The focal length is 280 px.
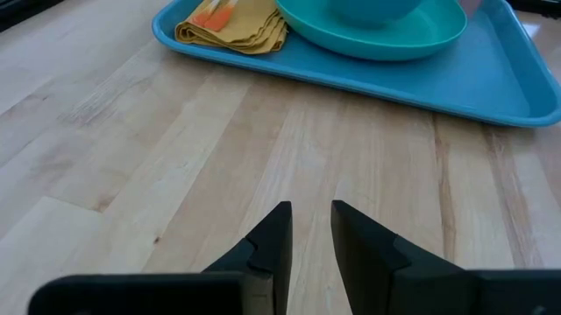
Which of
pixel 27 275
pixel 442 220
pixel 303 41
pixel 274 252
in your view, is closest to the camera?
pixel 274 252

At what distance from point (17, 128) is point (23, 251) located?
0.402 ft

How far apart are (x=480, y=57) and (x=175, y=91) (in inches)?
14.86

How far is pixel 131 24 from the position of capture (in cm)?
35.9

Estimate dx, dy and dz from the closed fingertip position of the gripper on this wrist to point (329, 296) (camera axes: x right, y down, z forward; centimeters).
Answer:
(1.8, 6.5, 6.5)

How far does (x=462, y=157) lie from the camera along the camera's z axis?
10.04 inches

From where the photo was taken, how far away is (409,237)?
0.203 metres

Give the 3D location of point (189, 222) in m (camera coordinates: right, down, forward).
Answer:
(-0.065, 0.043, 0.198)

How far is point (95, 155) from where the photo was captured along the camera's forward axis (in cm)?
22.8

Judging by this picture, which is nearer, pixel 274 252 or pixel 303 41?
pixel 274 252

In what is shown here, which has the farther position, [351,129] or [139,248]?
[351,129]

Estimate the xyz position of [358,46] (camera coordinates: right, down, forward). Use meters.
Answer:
(0.081, -0.124, 0.306)

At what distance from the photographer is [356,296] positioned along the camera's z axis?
0.081 m

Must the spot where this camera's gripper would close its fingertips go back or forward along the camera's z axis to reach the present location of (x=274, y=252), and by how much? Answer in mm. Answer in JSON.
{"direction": "back", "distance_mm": 43}

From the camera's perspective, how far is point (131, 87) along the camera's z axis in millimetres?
283

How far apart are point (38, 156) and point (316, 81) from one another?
0.815 feet

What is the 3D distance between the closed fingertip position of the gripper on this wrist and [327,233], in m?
0.098

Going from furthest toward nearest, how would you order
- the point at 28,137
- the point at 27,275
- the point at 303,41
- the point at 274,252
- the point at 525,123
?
the point at 303,41 > the point at 525,123 > the point at 28,137 > the point at 27,275 > the point at 274,252

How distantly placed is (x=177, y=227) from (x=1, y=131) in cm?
18.4

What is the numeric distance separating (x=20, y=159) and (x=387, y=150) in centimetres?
30.1

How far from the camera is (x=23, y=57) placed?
30.1 cm

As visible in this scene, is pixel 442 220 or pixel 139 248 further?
pixel 442 220

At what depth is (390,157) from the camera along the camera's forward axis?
24.8 cm

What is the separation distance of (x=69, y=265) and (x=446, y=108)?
1.070 ft

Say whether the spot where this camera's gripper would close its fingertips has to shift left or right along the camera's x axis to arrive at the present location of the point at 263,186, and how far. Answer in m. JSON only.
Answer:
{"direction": "left", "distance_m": 0.025}

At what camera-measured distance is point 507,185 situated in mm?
239

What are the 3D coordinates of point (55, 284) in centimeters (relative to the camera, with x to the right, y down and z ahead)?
(-2.9, 1.6, 3.6)
